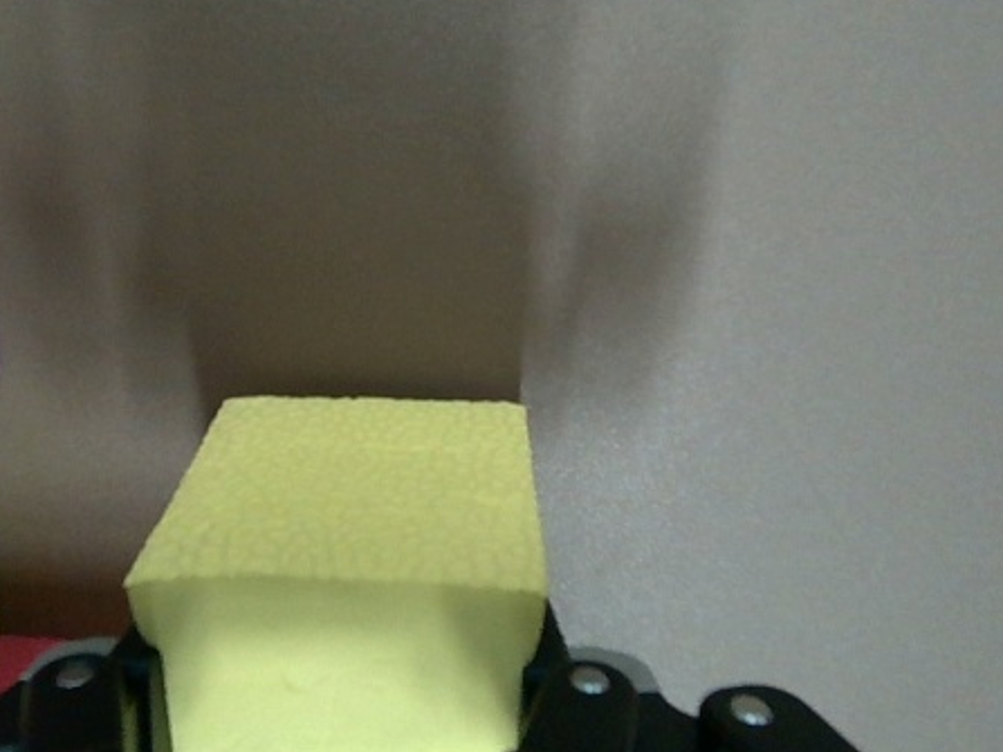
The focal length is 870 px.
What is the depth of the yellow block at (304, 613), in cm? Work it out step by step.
Real size ≈ 5.5 cm
Edges: (135, 613), (541, 613)
Apparent size = 541 - 135 = 406 px
Distance = focal length × real size / apparent size = 870 × 5.5 / 406 = 11.8 cm
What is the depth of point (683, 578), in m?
0.18
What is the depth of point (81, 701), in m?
0.11
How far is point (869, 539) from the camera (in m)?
0.18
